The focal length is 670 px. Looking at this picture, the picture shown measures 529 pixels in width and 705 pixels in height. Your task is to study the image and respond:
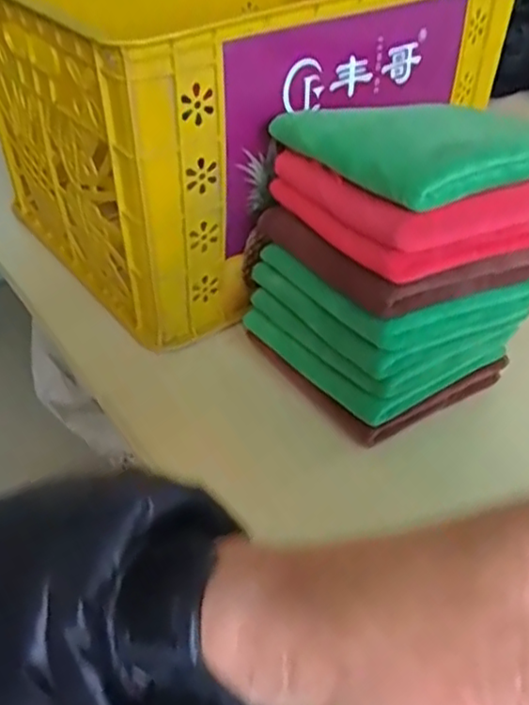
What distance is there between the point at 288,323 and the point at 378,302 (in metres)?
0.131

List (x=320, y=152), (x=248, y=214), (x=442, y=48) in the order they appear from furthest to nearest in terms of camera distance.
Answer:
(x=442, y=48) > (x=248, y=214) > (x=320, y=152)

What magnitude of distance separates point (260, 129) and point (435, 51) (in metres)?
0.235

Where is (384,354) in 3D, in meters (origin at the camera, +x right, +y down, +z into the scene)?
(0.090, 0.001, 0.505)

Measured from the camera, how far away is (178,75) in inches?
20.85

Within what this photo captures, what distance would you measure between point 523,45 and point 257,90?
107.8 cm

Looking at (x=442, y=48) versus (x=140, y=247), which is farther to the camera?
(x=442, y=48)

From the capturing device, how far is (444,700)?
13.1 cm

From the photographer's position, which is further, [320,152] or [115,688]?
[320,152]

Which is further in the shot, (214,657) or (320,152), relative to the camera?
(320,152)

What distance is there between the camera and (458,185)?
452mm

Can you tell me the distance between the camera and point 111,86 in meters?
0.547

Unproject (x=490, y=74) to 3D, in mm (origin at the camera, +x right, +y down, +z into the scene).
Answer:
(260, -322, 789)

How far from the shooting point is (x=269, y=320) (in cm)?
62.4

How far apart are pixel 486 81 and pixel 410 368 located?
44.5 cm

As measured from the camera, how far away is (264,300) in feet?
2.046

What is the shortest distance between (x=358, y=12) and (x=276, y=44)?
9.1 centimetres

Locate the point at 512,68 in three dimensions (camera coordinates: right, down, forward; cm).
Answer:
(51.8, -59.6, 143.2)

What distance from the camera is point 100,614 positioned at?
0.622 ft

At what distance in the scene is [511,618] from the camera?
13.3cm

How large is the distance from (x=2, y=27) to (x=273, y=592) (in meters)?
0.811

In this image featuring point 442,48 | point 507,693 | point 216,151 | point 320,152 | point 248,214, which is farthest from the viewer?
point 442,48

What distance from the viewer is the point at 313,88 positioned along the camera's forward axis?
0.614 metres
